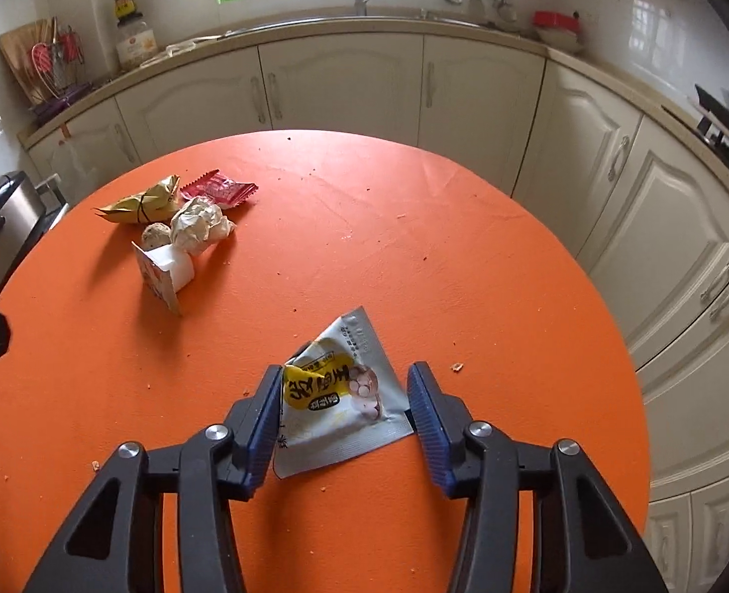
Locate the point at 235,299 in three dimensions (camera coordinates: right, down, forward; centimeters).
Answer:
(-6.2, 0.1, 14.0)

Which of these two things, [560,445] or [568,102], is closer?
[560,445]

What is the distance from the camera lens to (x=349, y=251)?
157mm

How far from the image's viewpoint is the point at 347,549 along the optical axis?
79mm

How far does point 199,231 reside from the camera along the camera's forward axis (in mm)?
140

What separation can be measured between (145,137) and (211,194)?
69.7 cm

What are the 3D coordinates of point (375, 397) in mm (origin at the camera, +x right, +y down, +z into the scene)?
(4, 37, 110)

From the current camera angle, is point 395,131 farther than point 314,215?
Yes

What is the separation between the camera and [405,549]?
0.079m

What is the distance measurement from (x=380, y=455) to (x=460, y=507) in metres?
0.036

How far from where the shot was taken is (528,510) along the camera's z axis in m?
0.084

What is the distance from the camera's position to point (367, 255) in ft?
0.511

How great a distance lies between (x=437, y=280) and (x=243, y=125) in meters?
0.735

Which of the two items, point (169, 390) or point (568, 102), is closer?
point (169, 390)

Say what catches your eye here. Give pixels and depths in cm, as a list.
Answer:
- round orange table (402, 262): 15.3 cm
- grey-and-yellow snack wrapper (339, 393): 10.9 cm

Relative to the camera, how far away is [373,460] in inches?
3.90

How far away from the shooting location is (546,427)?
4.04 inches
